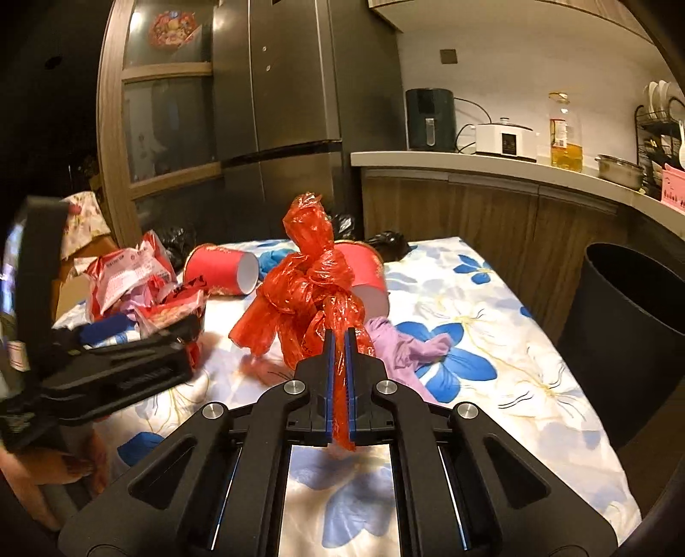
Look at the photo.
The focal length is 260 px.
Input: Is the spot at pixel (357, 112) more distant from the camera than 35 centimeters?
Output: yes
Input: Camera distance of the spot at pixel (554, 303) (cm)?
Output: Roughly 65 centimeters from the viewpoint.
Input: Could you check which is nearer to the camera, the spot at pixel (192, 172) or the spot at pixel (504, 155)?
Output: The spot at pixel (504, 155) is in front.
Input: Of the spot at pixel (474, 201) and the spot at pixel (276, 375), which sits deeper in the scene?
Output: The spot at pixel (474, 201) lies farther out.
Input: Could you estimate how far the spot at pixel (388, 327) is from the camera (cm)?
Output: 19 centimeters, roughly.
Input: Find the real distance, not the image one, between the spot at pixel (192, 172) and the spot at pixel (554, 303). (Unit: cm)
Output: Looks like 165 centimeters.
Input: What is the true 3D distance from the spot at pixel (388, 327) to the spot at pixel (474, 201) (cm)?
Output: That's roughly 69 centimeters.
